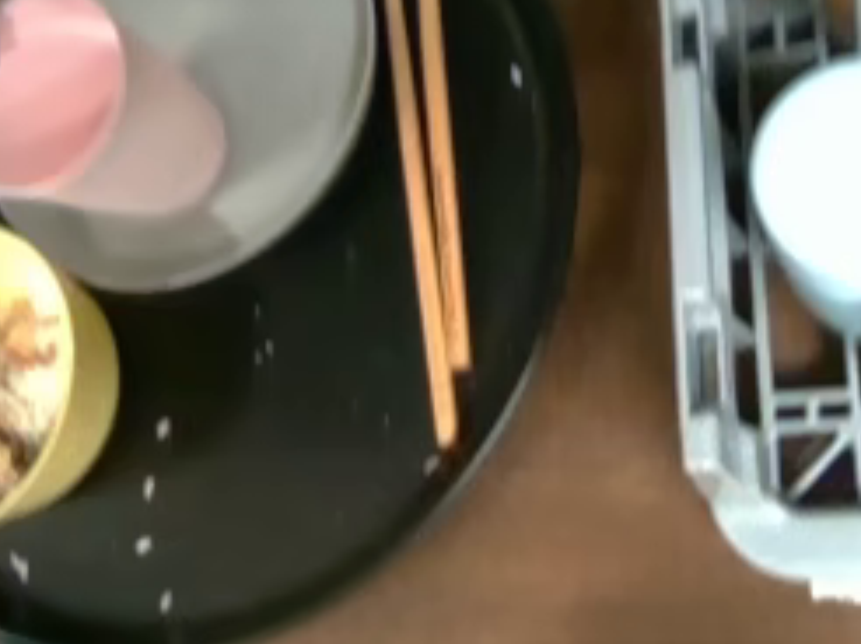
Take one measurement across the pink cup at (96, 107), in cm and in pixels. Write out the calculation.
Physical size: about 6.6 cm
Edge pixels: (26, 198), (145, 46)
Apparent size = sqrt((145 - 26)^2 + (198 - 46)^2) = 193 px
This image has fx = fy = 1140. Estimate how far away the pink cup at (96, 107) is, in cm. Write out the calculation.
Depth = focal length * physical size / apparent size = 1140 * 6.6 / 193 = 39.0 cm
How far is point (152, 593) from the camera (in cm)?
43.3
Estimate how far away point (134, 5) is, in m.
0.499
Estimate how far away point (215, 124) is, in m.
0.460
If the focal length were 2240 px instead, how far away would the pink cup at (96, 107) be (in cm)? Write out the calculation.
Depth = focal length * physical size / apparent size = 2240 * 6.6 / 193 = 76.6 cm
